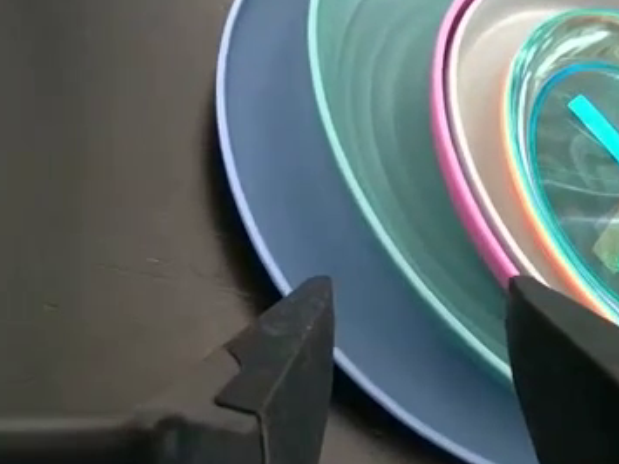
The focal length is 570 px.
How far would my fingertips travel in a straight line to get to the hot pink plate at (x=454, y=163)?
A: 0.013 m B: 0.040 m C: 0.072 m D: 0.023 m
C
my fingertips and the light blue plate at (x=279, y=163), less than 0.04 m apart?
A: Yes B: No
B
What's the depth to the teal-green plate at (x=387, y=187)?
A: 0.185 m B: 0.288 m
A
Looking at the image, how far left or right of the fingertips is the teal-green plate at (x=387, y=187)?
0.004 m to the left.
